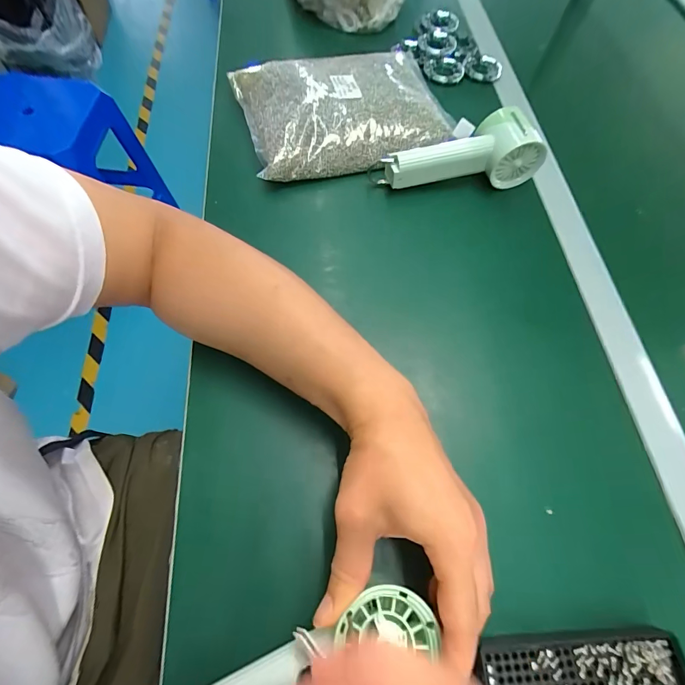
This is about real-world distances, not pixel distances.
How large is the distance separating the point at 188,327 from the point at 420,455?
209mm

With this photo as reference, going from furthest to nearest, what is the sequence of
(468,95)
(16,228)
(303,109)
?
(468,95), (303,109), (16,228)

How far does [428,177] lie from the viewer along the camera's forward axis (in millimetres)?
439

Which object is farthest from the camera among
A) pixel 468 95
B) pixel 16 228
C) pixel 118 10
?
pixel 118 10

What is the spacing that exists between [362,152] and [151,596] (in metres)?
0.524

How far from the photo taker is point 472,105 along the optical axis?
577 mm

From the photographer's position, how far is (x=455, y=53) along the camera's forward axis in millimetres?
556

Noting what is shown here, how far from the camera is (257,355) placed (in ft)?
0.967

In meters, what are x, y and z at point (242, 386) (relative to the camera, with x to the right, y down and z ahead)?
(-0.089, 0.039, 0.335)

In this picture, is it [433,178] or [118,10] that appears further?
[118,10]

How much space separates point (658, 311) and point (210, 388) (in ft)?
6.293

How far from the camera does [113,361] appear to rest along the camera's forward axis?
3.698 feet

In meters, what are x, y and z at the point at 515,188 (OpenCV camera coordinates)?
(0.208, -0.185, 0.455)

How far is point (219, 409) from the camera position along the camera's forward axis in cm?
33.7

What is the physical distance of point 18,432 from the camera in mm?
266

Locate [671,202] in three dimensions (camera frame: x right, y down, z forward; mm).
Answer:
(1250, -533, 1442)

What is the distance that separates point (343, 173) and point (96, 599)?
0.510m

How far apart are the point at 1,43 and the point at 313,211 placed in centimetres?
159.0

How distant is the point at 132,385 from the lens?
1.115 meters

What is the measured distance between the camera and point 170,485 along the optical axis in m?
0.410

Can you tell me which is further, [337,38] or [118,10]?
[118,10]

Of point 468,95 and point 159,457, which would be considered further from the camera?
point 468,95

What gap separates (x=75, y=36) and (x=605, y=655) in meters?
2.237
